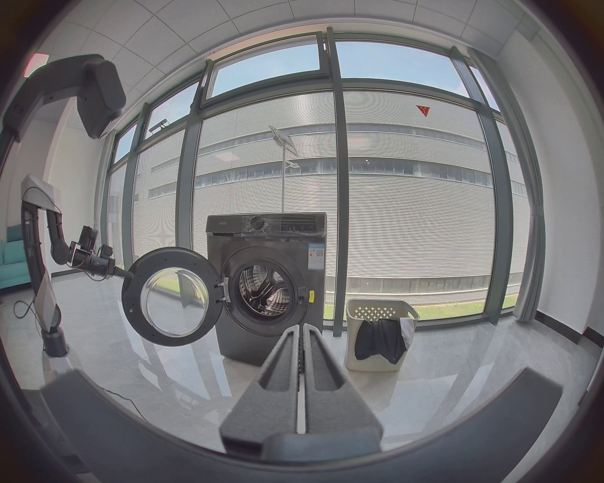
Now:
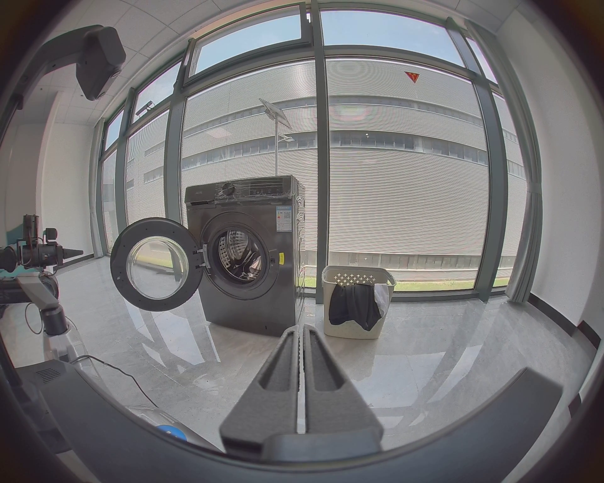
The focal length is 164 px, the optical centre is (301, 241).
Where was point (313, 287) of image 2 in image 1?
[331, 319]
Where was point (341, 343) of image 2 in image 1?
[365, 377]
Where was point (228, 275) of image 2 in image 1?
[249, 309]
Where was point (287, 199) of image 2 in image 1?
[320, 237]
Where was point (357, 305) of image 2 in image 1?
[385, 340]
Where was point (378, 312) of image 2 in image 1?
[403, 346]
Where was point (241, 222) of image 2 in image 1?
[268, 257]
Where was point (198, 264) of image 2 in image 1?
[218, 298]
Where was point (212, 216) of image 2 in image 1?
[236, 249]
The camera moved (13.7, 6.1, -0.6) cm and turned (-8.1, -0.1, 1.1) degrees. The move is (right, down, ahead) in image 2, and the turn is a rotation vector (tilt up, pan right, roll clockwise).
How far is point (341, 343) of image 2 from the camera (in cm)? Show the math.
In image 1: (365, 377)
Lens distortion: too large to triangulate
Depth ≈ 78.9 cm
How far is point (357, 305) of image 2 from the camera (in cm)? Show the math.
In image 1: (385, 340)
Lens distortion: too large to triangulate
Depth ≈ 68.7 cm
